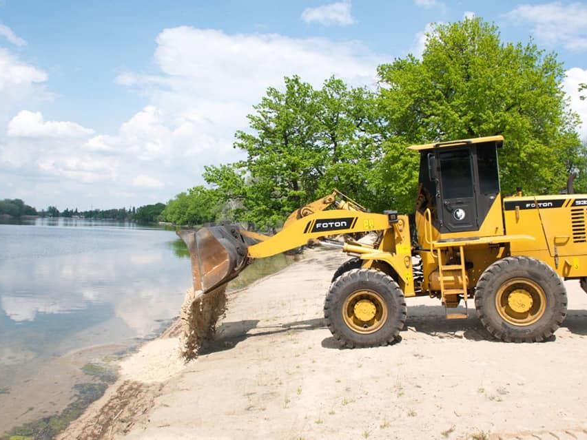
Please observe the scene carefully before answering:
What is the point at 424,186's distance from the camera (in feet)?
30.4

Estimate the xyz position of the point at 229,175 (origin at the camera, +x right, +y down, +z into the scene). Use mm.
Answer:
(-3932, -2762, 30452)

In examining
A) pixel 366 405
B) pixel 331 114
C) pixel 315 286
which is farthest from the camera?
pixel 331 114

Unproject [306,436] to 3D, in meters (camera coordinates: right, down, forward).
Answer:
(0.15, 2.39, 5.45)

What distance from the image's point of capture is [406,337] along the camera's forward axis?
880cm

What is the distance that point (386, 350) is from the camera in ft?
26.3

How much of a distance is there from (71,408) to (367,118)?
26270 millimetres

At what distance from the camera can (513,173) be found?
23.2m

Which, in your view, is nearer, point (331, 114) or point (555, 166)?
point (555, 166)

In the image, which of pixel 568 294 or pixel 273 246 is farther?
pixel 568 294

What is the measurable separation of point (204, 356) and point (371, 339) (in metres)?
3.44

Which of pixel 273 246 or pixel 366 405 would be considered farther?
pixel 273 246

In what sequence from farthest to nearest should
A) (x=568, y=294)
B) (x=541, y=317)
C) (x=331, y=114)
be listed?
(x=331, y=114) → (x=568, y=294) → (x=541, y=317)

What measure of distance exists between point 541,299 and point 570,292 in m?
5.83

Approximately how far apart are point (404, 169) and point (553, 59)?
1025cm

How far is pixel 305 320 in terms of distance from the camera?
11.7 m

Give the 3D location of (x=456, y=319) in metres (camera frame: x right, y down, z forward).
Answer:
(3.39, 2.08, 10.30)

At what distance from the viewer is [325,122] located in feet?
104

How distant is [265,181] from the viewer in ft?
99.3

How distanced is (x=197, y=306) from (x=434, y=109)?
18805 millimetres

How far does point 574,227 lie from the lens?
8.61 meters

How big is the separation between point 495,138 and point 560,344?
353 centimetres

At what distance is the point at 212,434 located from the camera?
5863 millimetres
